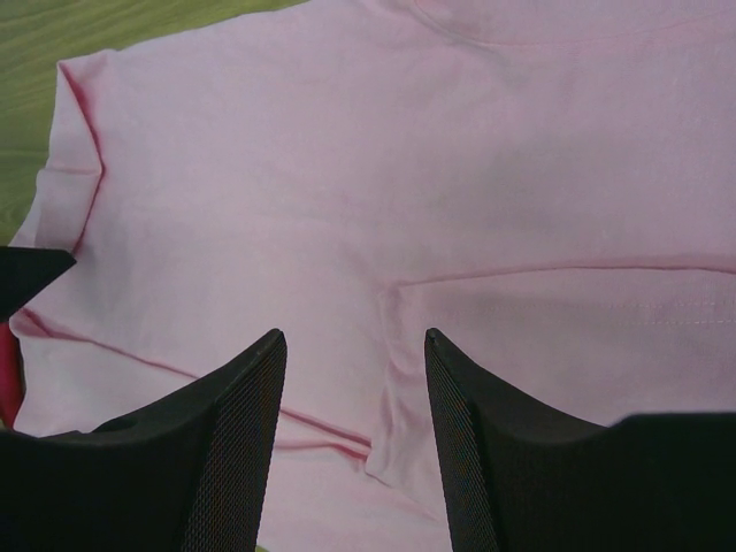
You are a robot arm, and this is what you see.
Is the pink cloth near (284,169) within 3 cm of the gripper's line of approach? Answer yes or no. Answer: No
